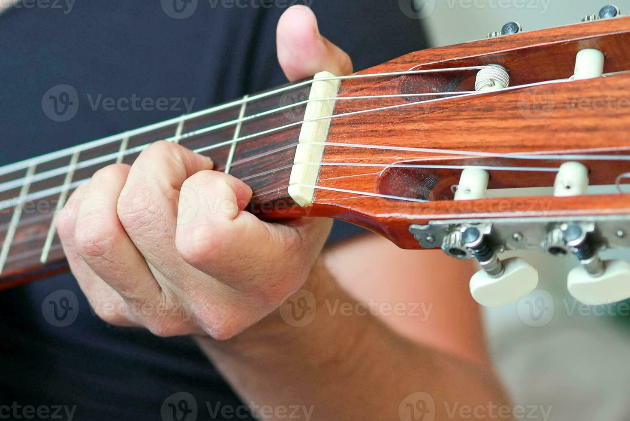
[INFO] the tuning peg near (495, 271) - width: 2.2 cm
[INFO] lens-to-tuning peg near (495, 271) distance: 34.0 cm
